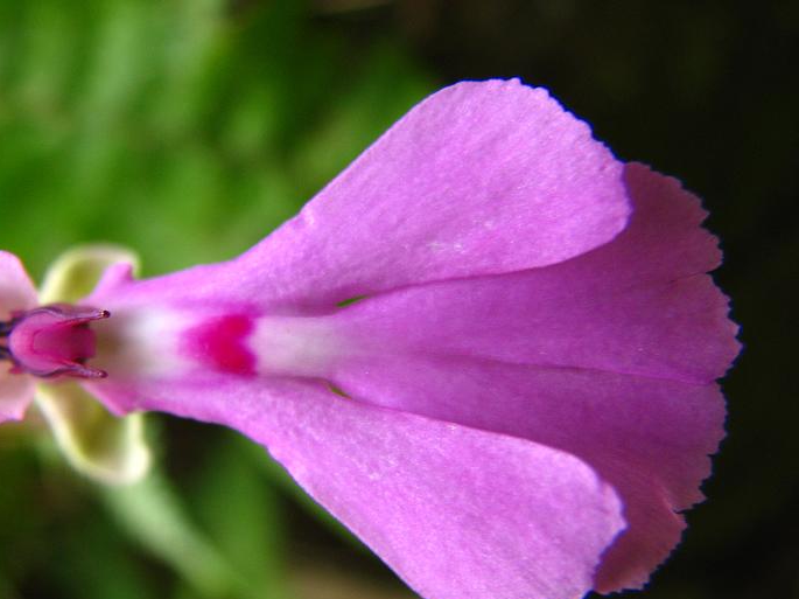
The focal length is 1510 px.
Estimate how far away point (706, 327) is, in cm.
5.1
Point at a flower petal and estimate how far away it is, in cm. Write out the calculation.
Position in the image: (432, 495)
Edge pixels: (162, 394), (596, 565)
Apparent size = √((596 - 162)² + (565 - 394)²) = 466 px
Physical size ≈ 1.6 cm
Distance from the camera = focal length × physical size / apparent size = 1510 × 1.6 / 466 = 5.2 cm
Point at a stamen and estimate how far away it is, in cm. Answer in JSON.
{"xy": [36, 341], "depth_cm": 5.5}
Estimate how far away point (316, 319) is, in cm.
5.4
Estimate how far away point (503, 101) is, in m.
0.050
